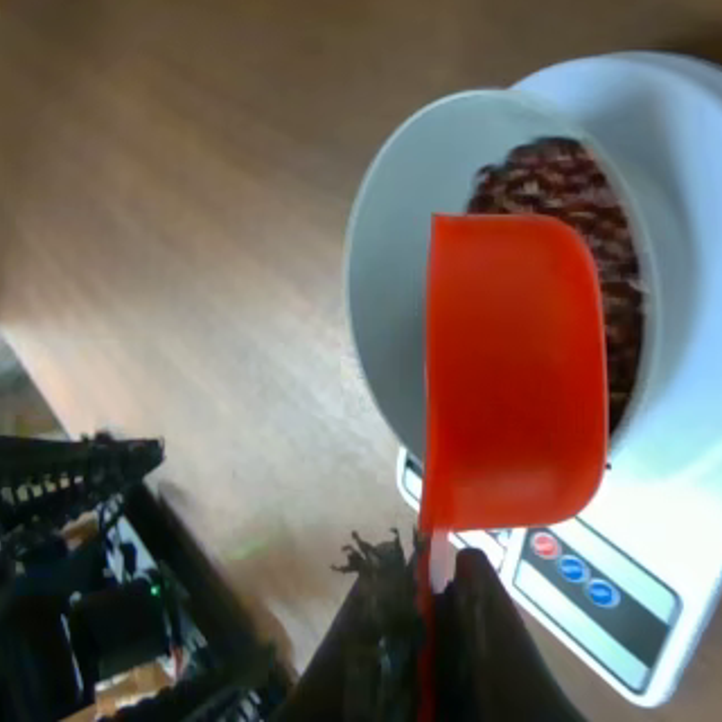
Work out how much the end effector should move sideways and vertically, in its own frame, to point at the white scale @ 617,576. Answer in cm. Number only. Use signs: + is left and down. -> -6.3, 12.8
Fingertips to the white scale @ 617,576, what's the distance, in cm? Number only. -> 19.5
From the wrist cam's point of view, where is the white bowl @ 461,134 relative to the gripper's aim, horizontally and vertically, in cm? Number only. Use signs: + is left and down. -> -0.5, -2.7
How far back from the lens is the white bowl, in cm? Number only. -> 23.2
